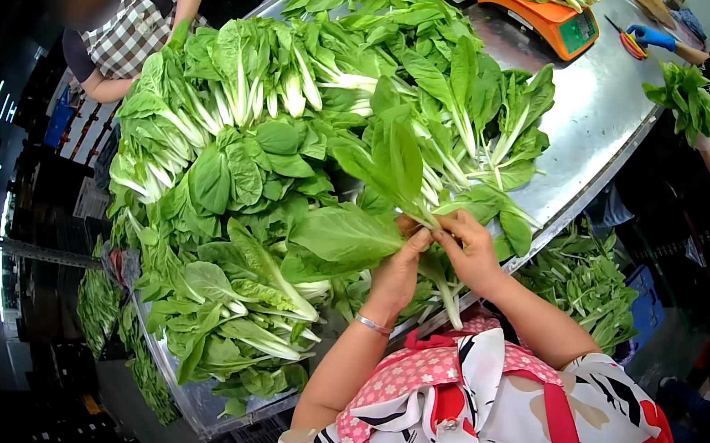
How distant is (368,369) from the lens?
0.33m

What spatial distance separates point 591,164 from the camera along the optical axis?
0.40m

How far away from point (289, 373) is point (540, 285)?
0.64m

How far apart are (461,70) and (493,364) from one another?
448mm

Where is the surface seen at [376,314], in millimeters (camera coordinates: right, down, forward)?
(25, 119, 344)

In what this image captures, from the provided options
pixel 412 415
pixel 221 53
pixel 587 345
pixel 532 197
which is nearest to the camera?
pixel 412 415

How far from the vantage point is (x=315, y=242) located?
0.29 m

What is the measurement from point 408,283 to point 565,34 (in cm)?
64.1

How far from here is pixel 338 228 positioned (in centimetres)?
32.9

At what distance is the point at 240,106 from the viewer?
38.5 centimetres

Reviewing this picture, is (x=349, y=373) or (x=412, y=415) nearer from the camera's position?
(x=412, y=415)

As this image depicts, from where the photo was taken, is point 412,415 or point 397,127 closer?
point 412,415

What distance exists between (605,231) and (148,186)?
68.12 inches

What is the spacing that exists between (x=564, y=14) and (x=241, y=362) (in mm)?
934

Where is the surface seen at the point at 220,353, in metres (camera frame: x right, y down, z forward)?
(-0.228, 0.215, 0.387)

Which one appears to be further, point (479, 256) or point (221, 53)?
point (221, 53)

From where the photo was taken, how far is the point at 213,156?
15.35 inches

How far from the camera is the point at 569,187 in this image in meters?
0.40

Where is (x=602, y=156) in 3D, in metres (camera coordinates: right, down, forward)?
(0.493, -0.133, 0.388)

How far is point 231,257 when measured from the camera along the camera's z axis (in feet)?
1.30

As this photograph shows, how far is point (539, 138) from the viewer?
1.342 ft

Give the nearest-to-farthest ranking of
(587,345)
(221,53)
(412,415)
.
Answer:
1. (412,415)
2. (587,345)
3. (221,53)

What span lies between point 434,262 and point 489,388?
249 millimetres
